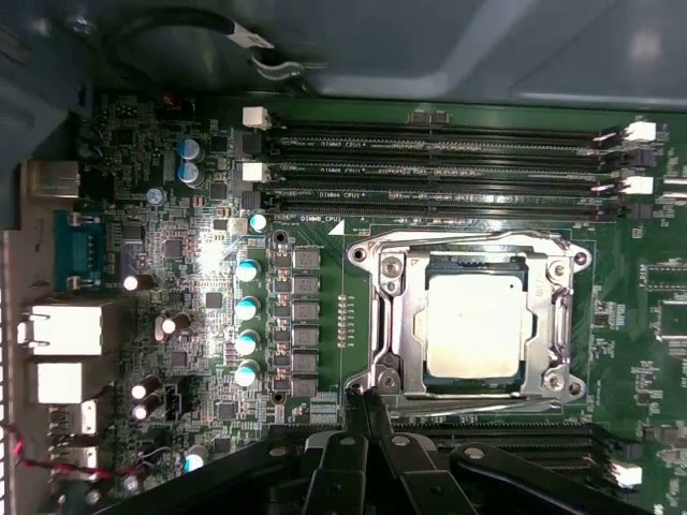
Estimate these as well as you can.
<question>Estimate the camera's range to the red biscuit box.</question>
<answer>not in the image</answer>
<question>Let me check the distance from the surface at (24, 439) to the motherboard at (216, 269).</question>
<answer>0.087 meters</answer>
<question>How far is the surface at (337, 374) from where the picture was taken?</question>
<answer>0.180 meters</answer>
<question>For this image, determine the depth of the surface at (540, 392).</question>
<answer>0.177 meters</answer>
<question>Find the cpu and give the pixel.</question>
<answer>(472, 325)</answer>
